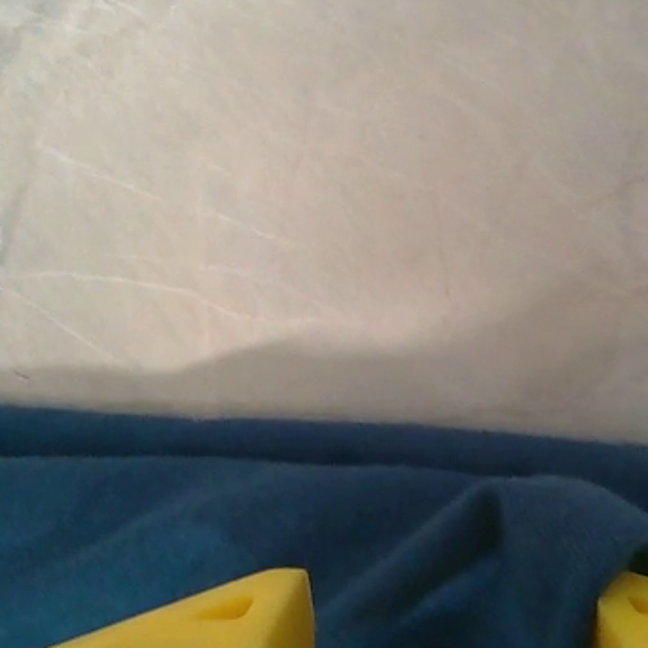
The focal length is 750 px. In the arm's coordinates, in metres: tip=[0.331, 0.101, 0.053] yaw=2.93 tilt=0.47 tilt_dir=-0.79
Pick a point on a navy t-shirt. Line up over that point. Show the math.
Navy t-shirt: pixel (400, 554)
Going straight down, the gripper lands at: (447, 596)
Error right in the picture ≈ -0.009 m
Error up in the picture ≈ 0.002 m
Picture right, in the arm's axes = (cos(yaw), sin(yaw)) = (cos(2.93), sin(2.93)) = (-0.978, 0.210)
Picture up, in the arm's axes = (-sin(yaw), cos(yaw)) = (-0.210, -0.978)
Move = error right · picture right + error up · picture up = -0.009 · (-0.978, 0.210) + 0.002 · (-0.210, -0.978) = (0.008, -0.004) m
Goal = tip + move = (0.331, 0.101) + (0.008, -0.004) = (0.339, 0.097) m
Length of the move = √(0.008² + (-0.004)²) = 0.009 m
Lined up before the move (within 0.02 m)? 0.009 < 0.02, so yes
